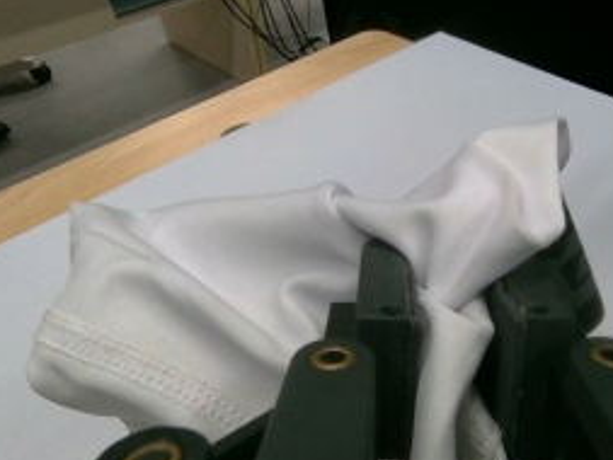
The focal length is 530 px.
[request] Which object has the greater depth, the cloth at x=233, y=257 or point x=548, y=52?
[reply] Point x=548, y=52, I'd say.
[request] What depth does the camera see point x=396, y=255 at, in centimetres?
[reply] Close to 9.5 centimetres.
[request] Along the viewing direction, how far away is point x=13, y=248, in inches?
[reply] It's roughly 15.2 inches from the lens.
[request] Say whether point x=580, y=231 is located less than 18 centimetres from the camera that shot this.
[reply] no
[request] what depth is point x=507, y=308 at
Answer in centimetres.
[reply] Looks like 8.0 centimetres.
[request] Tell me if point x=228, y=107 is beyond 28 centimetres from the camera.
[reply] yes
